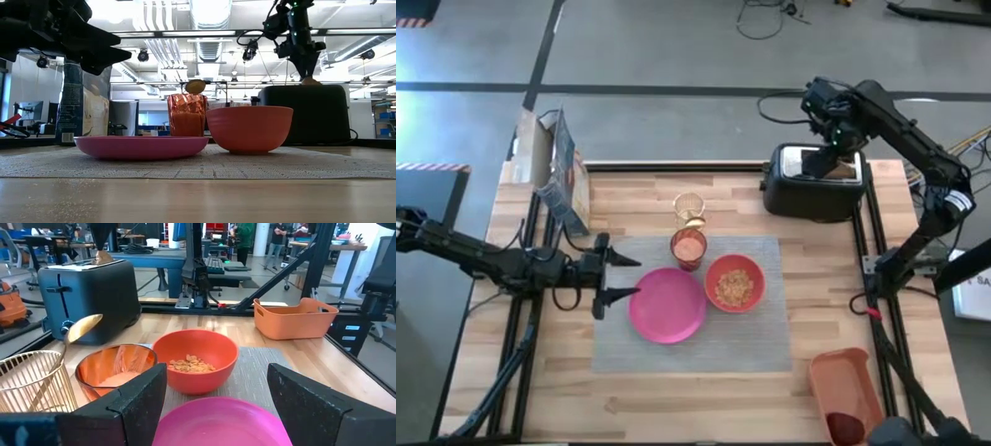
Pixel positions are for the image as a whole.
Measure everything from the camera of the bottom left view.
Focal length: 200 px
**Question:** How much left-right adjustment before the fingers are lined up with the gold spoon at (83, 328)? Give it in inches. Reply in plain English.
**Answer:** The lateral offset of the gold spoon at (83, 328) from the gripper fingertips is 5.4in to the left.

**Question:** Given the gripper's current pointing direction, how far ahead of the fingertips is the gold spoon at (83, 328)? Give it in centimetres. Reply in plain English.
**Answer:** Looking down the gripper's axis, the fingertips are behind the gold spoon at (83, 328) by 11.1cm.

